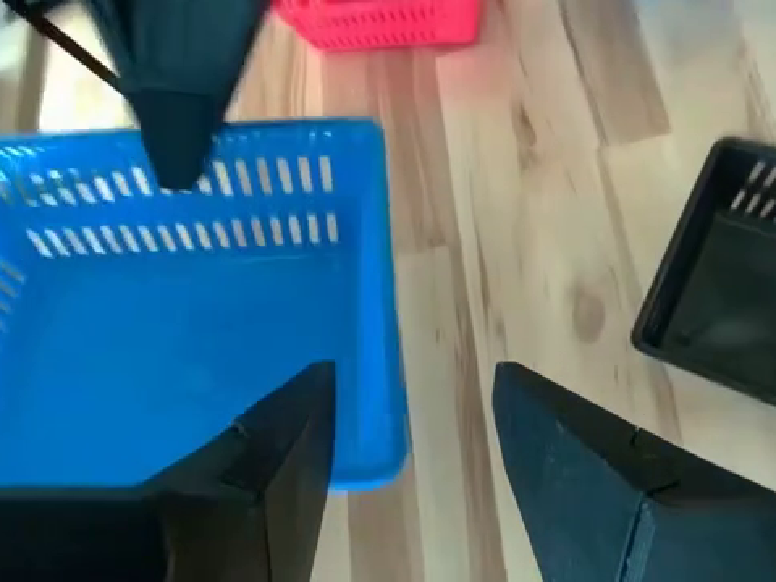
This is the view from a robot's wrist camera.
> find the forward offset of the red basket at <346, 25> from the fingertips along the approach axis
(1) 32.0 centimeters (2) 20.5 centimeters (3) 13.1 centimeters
1
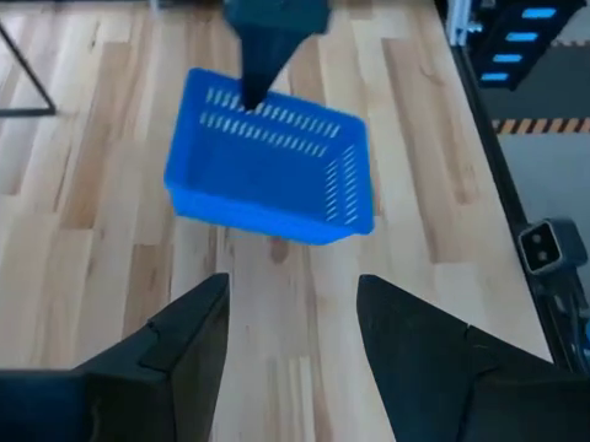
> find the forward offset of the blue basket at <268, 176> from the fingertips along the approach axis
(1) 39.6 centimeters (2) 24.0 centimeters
2
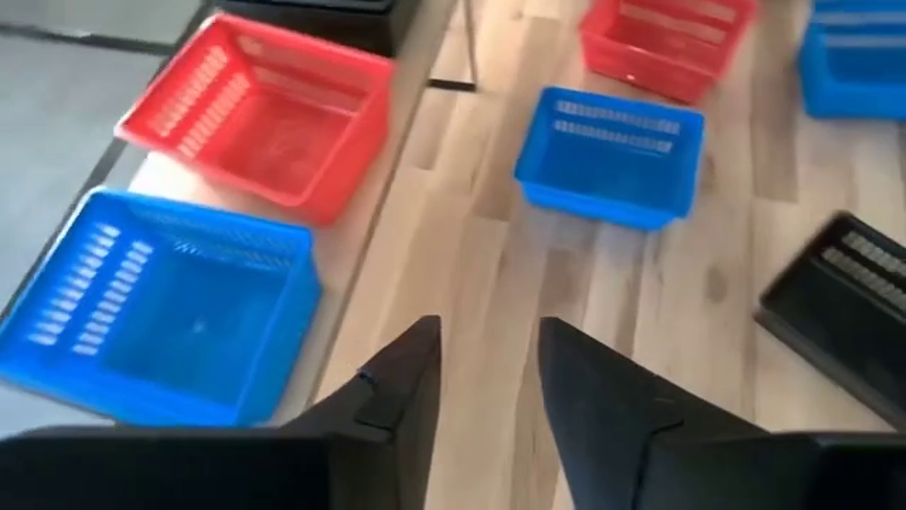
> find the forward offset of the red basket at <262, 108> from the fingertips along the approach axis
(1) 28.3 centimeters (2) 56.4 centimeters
1
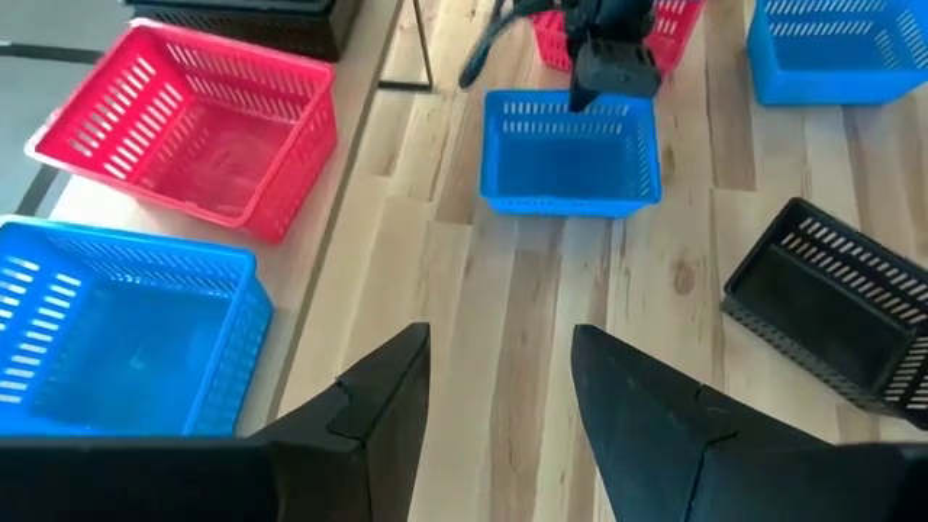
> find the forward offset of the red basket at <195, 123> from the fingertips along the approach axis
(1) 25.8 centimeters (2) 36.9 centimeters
1
